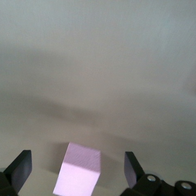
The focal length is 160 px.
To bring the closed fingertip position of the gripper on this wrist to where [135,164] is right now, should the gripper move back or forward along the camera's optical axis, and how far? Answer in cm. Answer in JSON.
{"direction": "back", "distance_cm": 3.7}

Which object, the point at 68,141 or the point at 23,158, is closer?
the point at 23,158

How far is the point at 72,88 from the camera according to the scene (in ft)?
0.82

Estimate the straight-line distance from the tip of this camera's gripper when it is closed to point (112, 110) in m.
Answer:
0.12

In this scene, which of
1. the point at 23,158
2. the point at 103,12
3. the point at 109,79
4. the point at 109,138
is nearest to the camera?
the point at 23,158

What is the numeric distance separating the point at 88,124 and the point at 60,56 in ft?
0.39

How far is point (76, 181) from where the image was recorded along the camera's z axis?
23.7cm

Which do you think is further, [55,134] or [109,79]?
[55,134]

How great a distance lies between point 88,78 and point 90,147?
12.5cm

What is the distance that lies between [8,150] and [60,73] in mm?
191

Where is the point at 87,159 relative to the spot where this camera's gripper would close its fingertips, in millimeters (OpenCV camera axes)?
(3, 34, 86)

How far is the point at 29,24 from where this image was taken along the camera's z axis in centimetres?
22.4

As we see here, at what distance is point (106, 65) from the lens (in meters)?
0.24

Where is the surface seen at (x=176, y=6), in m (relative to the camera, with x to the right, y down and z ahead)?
(0.102, -0.119, 0.212)

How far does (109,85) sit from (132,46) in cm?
6.5

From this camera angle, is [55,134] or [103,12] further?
[55,134]

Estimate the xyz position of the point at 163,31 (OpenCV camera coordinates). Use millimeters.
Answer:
(89, -91, 222)

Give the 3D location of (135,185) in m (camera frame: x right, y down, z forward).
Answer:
(0.023, 0.054, 0.098)

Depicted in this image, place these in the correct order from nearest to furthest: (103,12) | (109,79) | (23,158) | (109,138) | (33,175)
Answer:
(23,158) → (103,12) → (109,79) → (109,138) → (33,175)

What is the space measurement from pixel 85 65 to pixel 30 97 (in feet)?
0.36

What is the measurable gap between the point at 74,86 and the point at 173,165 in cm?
22.7

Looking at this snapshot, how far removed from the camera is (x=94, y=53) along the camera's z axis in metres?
0.23

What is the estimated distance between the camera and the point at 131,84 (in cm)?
24.6

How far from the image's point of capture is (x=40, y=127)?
276 millimetres

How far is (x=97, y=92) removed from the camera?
0.25 m

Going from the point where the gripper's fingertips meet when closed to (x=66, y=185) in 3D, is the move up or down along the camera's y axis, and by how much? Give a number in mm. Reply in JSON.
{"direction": "down", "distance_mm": 72}

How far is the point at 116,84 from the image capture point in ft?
0.81
